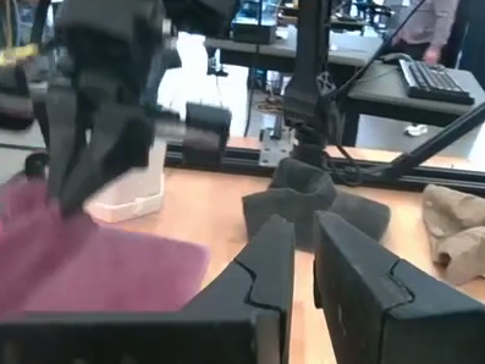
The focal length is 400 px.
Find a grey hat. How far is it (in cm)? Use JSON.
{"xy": [302, 193], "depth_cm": 52.1}
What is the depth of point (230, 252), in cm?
48.1
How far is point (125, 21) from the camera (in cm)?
24.4
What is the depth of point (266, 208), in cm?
50.4
